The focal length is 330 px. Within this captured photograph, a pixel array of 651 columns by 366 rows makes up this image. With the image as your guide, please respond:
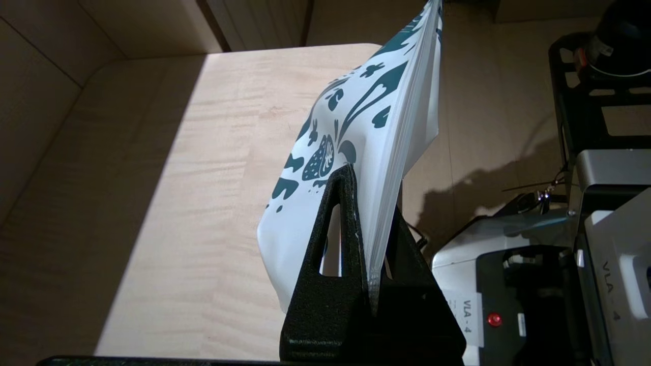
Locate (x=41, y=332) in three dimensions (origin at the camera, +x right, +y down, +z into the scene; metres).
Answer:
(-0.217, 0.110, 0.250)

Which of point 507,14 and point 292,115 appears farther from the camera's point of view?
point 507,14

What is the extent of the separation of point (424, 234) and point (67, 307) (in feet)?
2.999

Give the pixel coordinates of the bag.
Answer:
(356, 111)

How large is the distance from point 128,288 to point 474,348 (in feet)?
2.053

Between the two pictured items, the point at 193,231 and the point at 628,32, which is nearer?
the point at 193,231

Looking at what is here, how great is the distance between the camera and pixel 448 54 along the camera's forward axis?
132.0 centimetres

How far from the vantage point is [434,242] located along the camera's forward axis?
1.000m

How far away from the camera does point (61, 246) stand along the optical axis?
0.283 meters

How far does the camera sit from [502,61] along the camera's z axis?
1272 mm

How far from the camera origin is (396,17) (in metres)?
1.531

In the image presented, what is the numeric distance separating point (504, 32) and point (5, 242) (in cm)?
161.2

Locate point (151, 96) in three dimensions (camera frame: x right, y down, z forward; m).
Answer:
(-0.188, -0.099, 0.352)

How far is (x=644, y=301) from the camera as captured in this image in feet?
1.034

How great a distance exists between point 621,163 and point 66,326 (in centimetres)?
60.5

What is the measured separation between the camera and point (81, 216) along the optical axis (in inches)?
11.59

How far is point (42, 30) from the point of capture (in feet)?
1.077

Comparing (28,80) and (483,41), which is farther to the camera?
(483,41)
